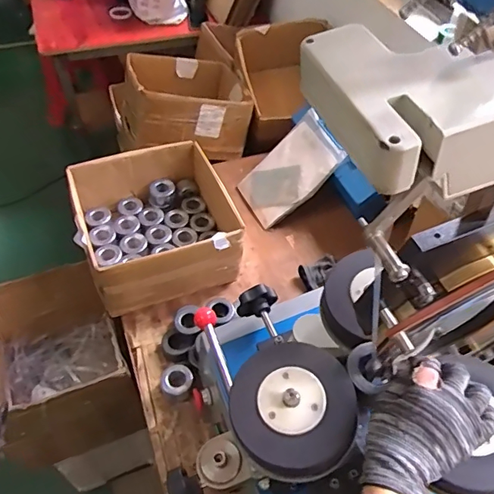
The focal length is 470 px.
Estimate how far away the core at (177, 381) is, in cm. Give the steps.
Opposite edges: (176, 364), (176, 398)
True span: about 6.6 cm
Span in the image = 398 - 364 = 34 px
Distance from the camera = focal length * true span / span in the image = 470 * 6.6 / 34 = 91.2 cm
